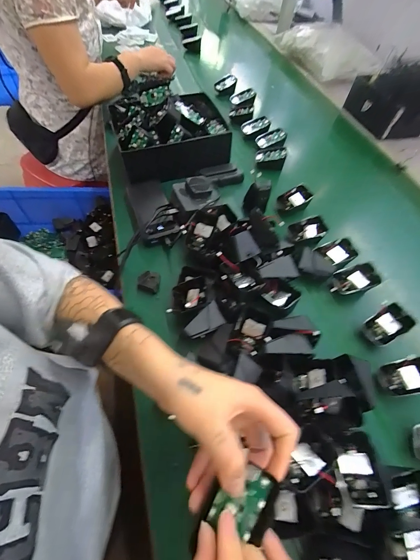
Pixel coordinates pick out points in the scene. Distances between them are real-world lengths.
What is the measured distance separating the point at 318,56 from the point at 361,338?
1064 millimetres

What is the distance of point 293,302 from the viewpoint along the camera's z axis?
393 millimetres

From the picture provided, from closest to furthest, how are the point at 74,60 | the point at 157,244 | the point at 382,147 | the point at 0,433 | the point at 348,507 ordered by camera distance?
the point at 0,433
the point at 348,507
the point at 157,244
the point at 74,60
the point at 382,147

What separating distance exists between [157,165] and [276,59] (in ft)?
3.137

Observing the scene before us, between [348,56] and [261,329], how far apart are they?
40.76 inches

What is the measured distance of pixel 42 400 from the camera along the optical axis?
21.9 cm

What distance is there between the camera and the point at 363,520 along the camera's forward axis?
0.275 meters

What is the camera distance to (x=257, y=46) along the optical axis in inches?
48.08

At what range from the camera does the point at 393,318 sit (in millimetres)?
414

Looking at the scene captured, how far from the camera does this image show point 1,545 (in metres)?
0.166

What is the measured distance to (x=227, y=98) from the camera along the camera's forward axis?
82.5cm

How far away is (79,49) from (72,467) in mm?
786

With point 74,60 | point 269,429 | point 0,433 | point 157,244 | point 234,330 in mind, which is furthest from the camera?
point 74,60

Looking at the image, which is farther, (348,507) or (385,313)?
(385,313)

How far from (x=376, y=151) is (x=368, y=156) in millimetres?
44

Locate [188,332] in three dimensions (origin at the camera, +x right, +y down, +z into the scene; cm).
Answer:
(-2.9, 7.2, 36.7)

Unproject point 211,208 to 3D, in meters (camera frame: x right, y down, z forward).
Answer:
(0.003, -0.130, 0.486)

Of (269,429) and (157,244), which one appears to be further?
(157,244)

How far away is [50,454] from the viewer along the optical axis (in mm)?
230

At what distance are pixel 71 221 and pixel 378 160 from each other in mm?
964

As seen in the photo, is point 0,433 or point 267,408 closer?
point 0,433

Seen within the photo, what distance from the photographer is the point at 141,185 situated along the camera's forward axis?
0.557 meters

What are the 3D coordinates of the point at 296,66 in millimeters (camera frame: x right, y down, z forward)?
(344, -851, 1064)
